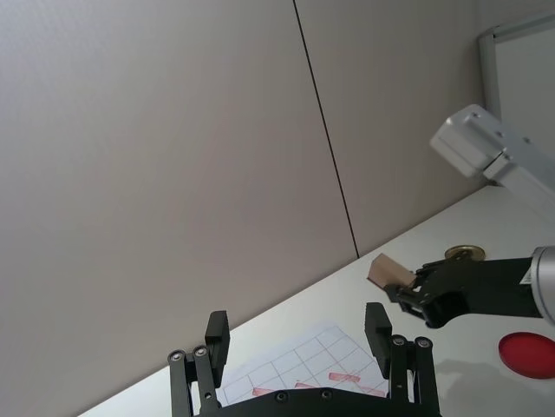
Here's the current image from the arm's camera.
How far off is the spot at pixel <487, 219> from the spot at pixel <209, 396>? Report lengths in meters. about 0.701 meters
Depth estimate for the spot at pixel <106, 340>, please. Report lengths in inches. about 18.7 inches
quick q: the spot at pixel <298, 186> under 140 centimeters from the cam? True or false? true
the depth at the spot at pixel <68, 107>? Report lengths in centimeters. about 42.1 centimeters
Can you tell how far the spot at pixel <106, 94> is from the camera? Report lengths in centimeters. about 43.8 centimeters
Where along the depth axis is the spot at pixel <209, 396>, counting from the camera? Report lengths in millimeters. about 144 millimeters
